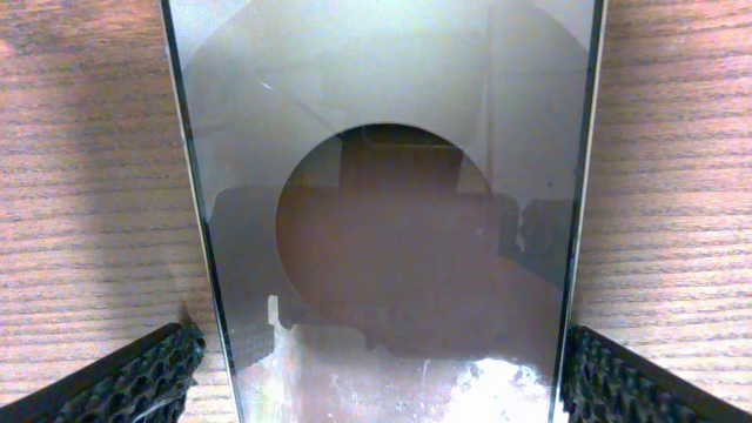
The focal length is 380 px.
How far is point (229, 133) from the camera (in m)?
0.081
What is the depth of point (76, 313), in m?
0.095
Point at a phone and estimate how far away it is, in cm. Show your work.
Location: (388, 116)
Edges: (197, 211), (581, 211)
Size in the image = 581 - 197 = 384 px
Physical size: about 8.7 cm
Distance = focal length * physical size / size in the image = 380 * 8.7 / 384 = 8.6 cm
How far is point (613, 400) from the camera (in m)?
0.079
